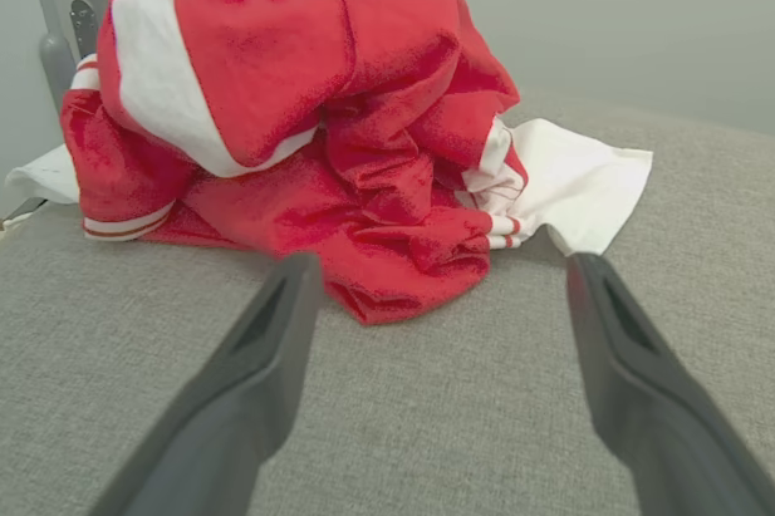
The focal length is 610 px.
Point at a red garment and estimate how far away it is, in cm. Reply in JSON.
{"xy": [281, 127], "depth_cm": 23.4}
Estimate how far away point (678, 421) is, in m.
0.072
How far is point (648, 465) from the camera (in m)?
0.074
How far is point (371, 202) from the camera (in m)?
0.259
